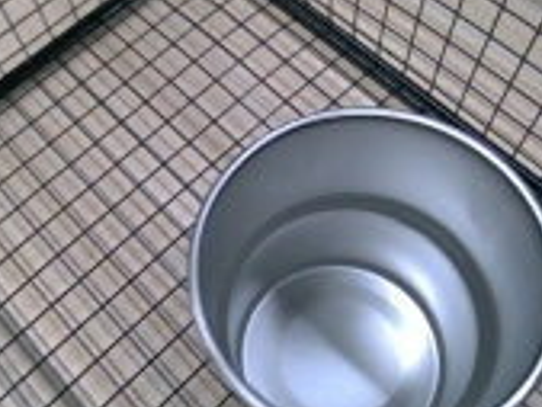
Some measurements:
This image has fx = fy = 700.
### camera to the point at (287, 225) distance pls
20.4cm.

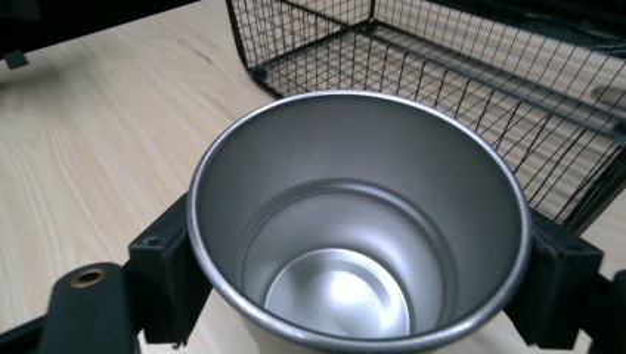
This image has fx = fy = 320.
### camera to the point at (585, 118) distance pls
28.9cm.

